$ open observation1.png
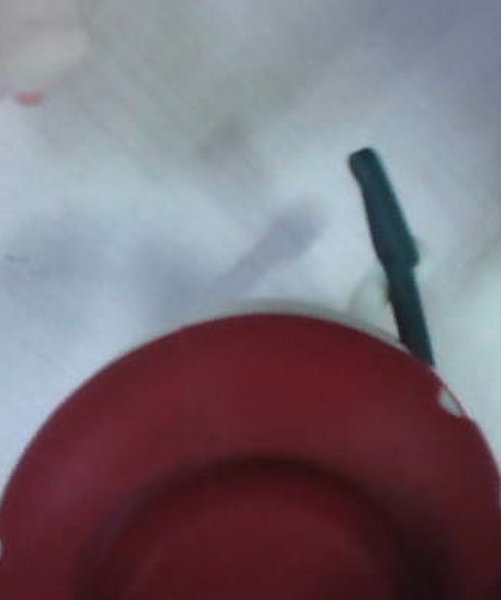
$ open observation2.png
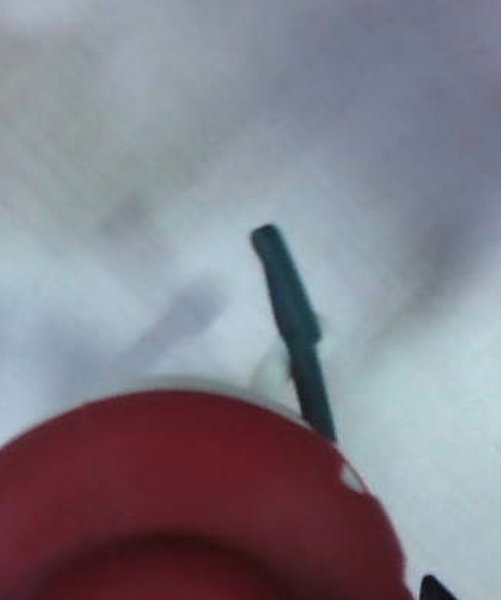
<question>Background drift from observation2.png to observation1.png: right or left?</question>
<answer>Right</answer>
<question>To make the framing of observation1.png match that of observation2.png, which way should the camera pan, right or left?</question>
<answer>Right</answer>
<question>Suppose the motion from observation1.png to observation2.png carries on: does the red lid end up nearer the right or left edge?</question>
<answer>Left</answer>
